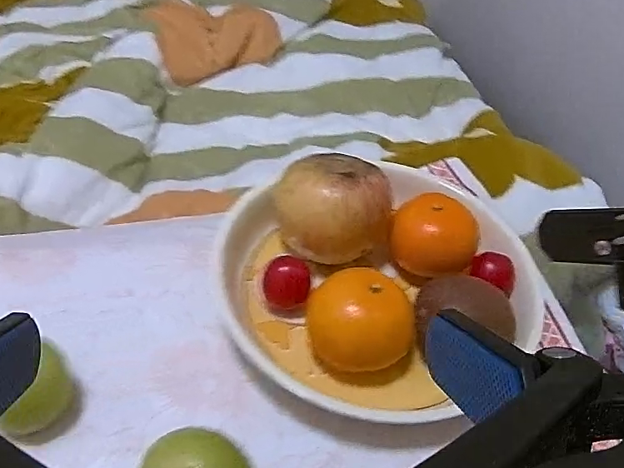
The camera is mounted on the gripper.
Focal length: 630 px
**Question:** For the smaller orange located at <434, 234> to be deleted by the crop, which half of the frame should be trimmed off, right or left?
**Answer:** Right

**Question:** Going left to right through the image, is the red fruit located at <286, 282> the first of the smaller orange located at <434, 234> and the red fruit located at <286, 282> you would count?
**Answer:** Yes

